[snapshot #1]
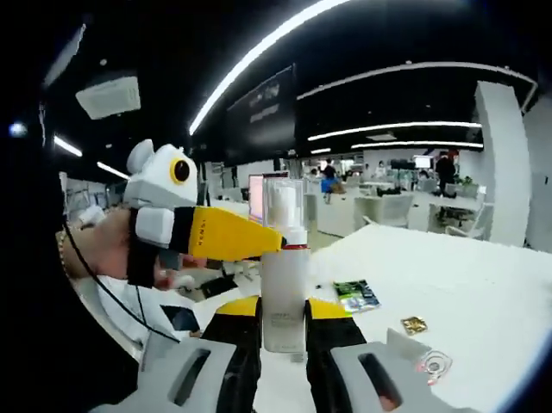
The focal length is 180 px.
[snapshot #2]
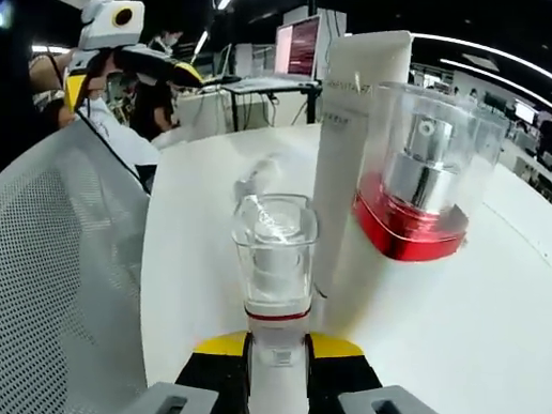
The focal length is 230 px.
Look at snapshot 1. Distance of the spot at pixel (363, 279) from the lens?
~56 cm
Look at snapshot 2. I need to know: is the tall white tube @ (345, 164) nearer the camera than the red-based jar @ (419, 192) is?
no
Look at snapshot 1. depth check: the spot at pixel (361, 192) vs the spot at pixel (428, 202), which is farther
the spot at pixel (361, 192)
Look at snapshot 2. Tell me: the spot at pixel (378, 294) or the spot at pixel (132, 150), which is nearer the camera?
the spot at pixel (378, 294)
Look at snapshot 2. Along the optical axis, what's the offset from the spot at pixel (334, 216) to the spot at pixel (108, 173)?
~15 cm
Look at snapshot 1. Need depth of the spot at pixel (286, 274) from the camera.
~10 cm
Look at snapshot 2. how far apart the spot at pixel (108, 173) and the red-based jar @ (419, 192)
~36 cm
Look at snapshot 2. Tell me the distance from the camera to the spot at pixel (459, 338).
~13 cm
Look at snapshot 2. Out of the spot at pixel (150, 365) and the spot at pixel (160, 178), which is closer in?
the spot at pixel (150, 365)
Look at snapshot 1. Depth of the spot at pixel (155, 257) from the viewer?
~13 cm
